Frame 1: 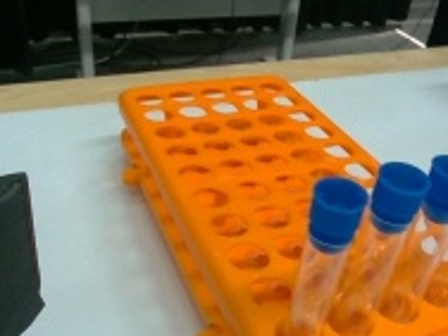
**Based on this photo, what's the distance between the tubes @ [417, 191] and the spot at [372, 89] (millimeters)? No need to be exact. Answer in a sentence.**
A straight line from the tubes @ [417, 191] to the spot at [372, 89] would be 374 millimeters long.

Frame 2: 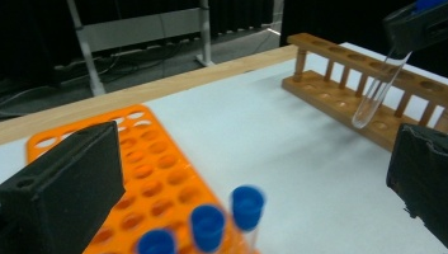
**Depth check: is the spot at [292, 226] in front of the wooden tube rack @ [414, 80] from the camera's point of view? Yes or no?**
Yes.

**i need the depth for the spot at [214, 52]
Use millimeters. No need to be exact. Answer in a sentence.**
The range from the camera to the spot at [214, 52] is 2200 millimeters.

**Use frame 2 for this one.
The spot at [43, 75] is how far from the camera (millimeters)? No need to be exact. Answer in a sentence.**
The distance between the camera and the spot at [43, 75] comes out to 1483 millimeters.

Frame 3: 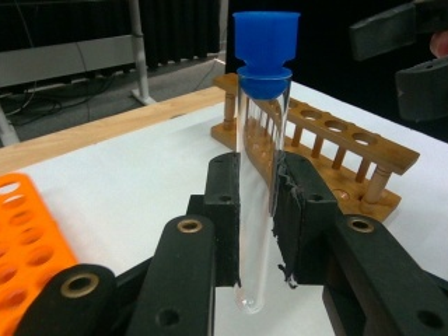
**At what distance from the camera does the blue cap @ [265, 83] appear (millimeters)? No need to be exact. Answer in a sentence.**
The blue cap @ [265, 83] has a depth from the camera of 66 millimeters.

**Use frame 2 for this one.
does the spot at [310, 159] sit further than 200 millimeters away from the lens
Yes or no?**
Yes.

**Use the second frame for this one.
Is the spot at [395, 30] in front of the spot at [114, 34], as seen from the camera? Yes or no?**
Yes.

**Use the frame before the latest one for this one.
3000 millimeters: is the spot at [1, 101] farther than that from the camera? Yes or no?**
No.

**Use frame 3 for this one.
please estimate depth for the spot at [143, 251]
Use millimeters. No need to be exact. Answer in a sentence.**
Looking through the camera, the spot at [143, 251] is about 271 millimeters away.

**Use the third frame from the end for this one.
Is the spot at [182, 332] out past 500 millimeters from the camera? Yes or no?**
No.

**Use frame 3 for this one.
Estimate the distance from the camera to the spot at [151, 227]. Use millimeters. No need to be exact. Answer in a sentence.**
Seen from the camera, the spot at [151, 227] lies at a depth of 293 millimeters.

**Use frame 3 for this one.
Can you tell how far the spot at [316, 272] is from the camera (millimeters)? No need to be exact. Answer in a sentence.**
From the lens, the spot at [316, 272] is about 79 millimeters away.

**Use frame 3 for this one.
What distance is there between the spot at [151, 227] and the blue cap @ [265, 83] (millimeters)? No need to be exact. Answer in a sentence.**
The distance separating the spot at [151, 227] and the blue cap @ [265, 83] is roughly 252 millimeters.

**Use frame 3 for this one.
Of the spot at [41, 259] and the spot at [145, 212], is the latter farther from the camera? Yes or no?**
Yes.

